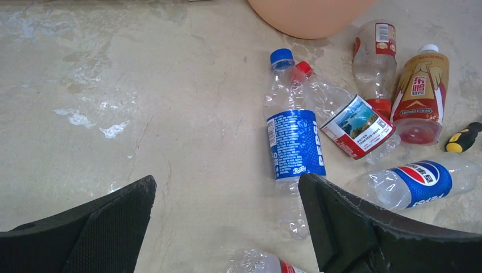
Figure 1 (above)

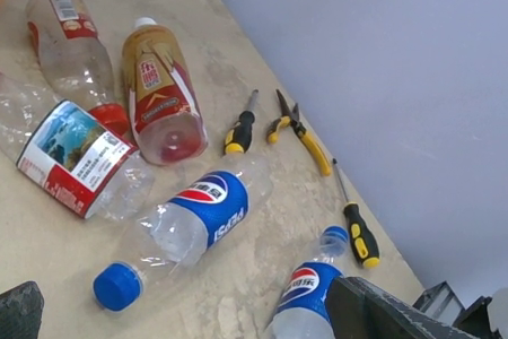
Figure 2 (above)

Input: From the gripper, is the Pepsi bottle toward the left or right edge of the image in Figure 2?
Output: left
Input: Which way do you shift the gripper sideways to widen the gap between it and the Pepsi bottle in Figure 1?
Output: left
